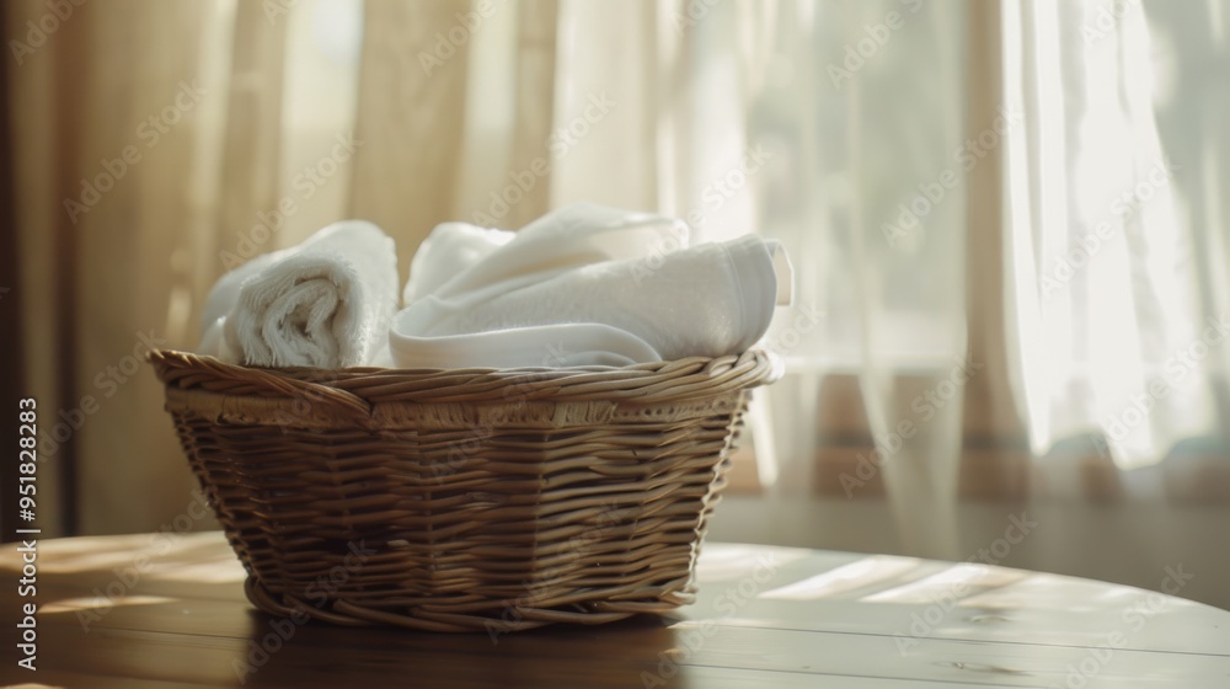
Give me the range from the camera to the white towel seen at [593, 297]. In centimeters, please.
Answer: The depth is 116.1 cm.
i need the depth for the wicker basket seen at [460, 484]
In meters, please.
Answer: Roughly 1.062 m.
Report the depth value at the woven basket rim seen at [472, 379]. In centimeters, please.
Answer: Its depth is about 103.1 cm.
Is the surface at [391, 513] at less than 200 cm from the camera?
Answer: yep
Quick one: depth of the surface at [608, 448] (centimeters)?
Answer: The camera is 107.6 cm from the surface at [608, 448].
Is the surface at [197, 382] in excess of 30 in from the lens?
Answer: yep
